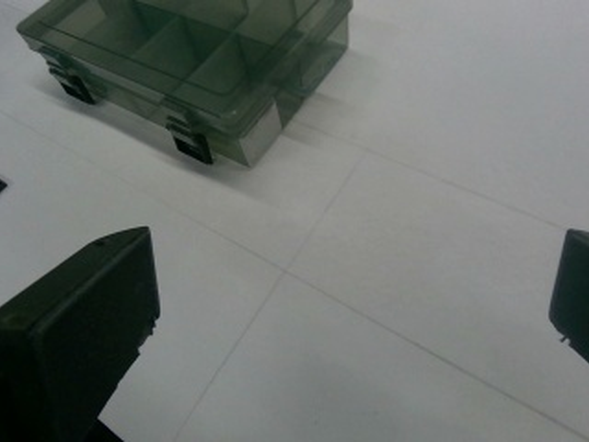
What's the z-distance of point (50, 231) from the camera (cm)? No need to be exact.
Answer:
26 cm.
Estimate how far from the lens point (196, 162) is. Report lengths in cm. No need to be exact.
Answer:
27 cm.
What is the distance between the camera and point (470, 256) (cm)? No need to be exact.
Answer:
21 cm.
